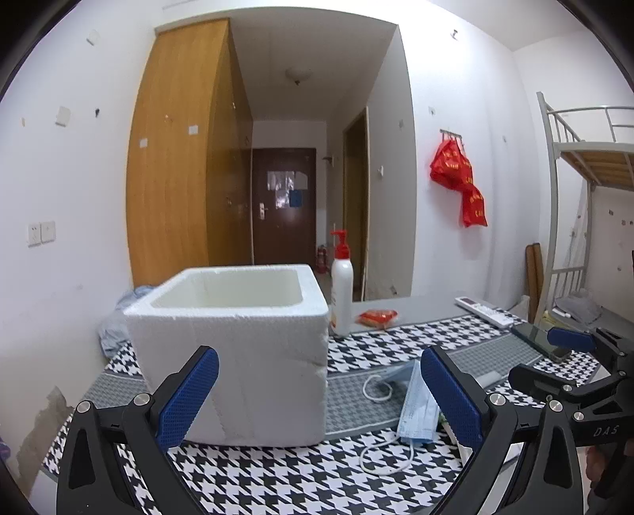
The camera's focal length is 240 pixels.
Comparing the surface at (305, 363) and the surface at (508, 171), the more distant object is the surface at (508, 171).
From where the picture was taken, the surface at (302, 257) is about 4.04m away.
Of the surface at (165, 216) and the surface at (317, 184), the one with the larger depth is the surface at (317, 184).
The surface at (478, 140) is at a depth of 1.34m.
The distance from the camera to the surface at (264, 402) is 0.19m.
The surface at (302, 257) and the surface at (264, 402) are 3.87m apart.
